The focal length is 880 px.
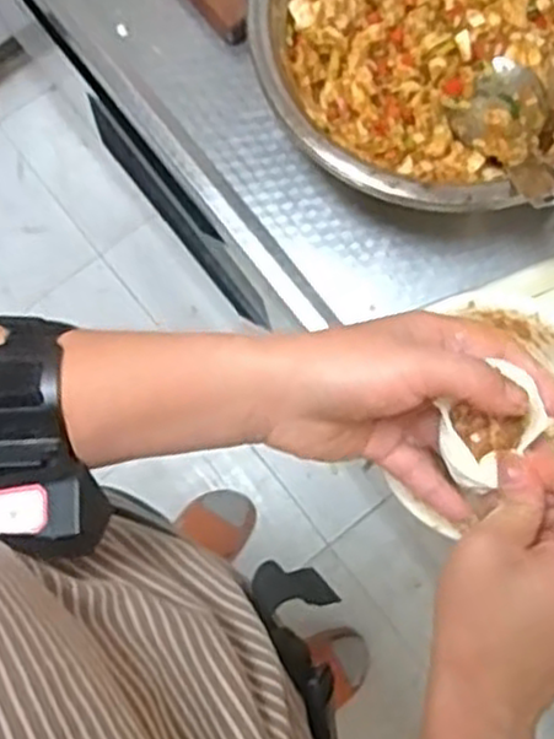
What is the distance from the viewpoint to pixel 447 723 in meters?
0.337

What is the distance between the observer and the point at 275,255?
613 mm

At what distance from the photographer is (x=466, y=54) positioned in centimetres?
61.6

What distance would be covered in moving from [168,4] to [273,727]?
1.701 feet

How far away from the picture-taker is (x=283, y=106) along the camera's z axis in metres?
0.533

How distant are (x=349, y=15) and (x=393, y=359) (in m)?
0.343

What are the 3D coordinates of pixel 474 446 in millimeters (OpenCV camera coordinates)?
(88, 34, 384)

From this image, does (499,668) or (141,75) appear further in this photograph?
(141,75)

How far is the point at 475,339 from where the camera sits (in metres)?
0.383

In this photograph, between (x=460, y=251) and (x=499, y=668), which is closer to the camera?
(x=499, y=668)

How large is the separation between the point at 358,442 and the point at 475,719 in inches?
4.83

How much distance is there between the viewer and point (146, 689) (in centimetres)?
35.6

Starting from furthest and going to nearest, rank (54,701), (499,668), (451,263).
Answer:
1. (451,263)
2. (499,668)
3. (54,701)

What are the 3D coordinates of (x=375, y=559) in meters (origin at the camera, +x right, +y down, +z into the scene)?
(0.154, 0.294, 1.361)

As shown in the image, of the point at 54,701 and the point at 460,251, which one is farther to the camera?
the point at 460,251

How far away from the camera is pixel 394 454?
1.326 ft

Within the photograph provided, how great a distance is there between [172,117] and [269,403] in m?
0.362

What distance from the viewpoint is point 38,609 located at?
11.96 inches

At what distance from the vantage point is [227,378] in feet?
1.181

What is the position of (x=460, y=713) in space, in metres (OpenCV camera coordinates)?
(0.070, 0.132, 0.336)

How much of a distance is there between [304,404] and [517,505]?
0.329 feet

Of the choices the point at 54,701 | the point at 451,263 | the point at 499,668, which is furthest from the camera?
the point at 451,263

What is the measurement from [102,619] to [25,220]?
4.143 feet
